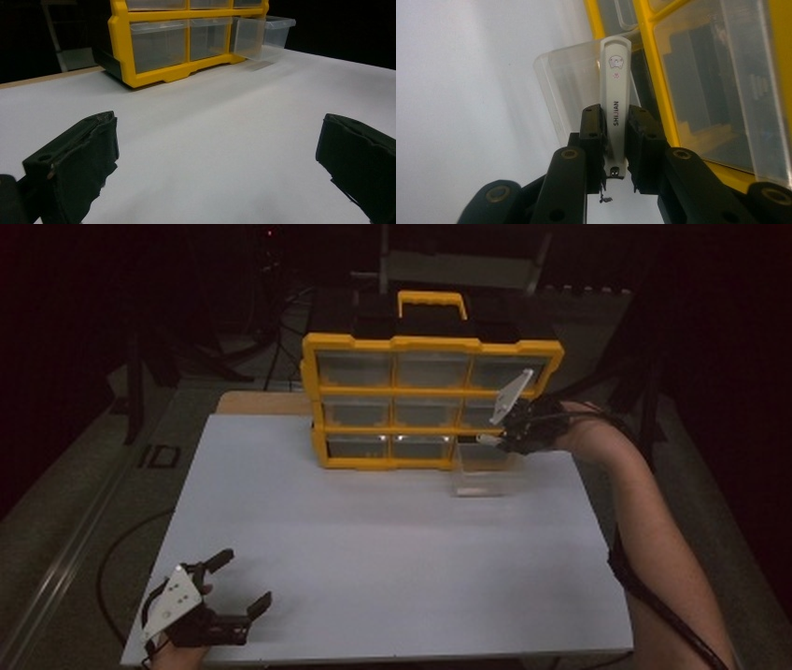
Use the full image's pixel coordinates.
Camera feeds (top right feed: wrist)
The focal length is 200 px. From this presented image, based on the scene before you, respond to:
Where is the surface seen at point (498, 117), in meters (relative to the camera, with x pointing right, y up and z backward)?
(-0.115, -0.008, -0.243)

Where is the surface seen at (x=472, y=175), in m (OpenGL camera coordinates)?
(-0.142, -0.075, -0.236)

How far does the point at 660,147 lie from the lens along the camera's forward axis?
0.248 ft

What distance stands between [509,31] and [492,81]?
0.211 ft

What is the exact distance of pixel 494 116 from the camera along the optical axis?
0.794 feet

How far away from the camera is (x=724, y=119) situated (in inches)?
5.35

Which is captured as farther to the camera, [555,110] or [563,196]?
[555,110]

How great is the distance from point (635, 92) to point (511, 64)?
0.509 feet

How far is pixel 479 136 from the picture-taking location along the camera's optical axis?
0.779 ft

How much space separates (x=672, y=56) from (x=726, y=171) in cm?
9.2

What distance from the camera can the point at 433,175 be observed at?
224mm

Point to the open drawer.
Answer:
(569, 84)

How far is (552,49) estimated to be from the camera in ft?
0.854

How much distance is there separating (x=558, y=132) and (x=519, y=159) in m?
0.111

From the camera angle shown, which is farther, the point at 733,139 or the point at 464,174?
the point at 464,174

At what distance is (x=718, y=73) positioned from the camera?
0.129 meters

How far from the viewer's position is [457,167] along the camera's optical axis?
0.231 metres

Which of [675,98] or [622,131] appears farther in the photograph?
[675,98]
